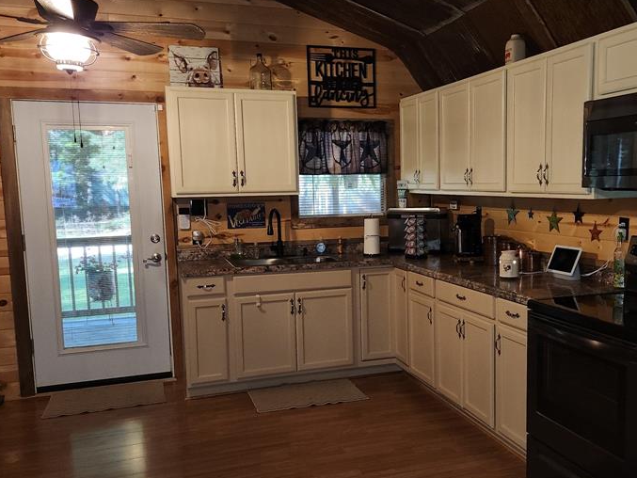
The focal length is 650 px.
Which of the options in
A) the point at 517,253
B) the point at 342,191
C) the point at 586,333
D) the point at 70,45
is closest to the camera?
the point at 586,333

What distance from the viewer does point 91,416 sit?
435 centimetres

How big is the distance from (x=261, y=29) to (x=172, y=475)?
3.27 metres

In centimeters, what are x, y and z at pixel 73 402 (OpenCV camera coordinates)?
(-168, 113, 462)

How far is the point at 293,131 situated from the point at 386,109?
940mm

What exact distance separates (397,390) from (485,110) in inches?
79.7

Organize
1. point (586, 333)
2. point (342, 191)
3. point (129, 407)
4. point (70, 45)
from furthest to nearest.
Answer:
1. point (342, 191)
2. point (129, 407)
3. point (70, 45)
4. point (586, 333)

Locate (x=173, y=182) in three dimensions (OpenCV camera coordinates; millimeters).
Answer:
(-1006, -396, 4681)

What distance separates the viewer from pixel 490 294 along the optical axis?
11.2 feet

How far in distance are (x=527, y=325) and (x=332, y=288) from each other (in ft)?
6.15

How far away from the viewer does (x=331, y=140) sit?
5.21 m

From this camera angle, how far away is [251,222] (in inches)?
201

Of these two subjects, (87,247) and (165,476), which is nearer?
(165,476)

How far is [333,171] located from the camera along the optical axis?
5.21 meters

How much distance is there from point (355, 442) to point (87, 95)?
9.88 ft

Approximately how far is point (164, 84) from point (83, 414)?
2359mm

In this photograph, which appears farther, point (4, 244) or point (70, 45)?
point (4, 244)

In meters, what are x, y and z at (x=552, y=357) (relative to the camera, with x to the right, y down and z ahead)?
(1.04, 0.53, 2.79)

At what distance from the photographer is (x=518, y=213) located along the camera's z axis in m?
4.33

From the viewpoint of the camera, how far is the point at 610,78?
9.43 feet

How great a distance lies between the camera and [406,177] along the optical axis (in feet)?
17.1

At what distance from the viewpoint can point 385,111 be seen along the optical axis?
5354 mm

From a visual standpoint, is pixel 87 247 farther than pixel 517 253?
Yes
